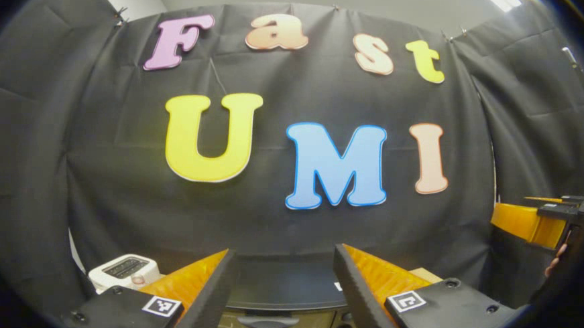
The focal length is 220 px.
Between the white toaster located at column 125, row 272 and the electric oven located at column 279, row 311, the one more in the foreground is the electric oven.
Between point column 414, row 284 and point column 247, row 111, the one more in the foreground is point column 414, row 284.
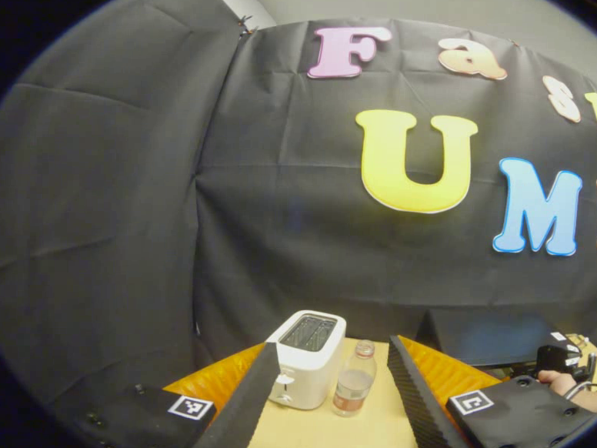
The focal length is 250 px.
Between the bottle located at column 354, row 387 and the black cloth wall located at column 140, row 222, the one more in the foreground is the bottle.
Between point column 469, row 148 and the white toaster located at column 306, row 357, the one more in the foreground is the white toaster located at column 306, row 357.
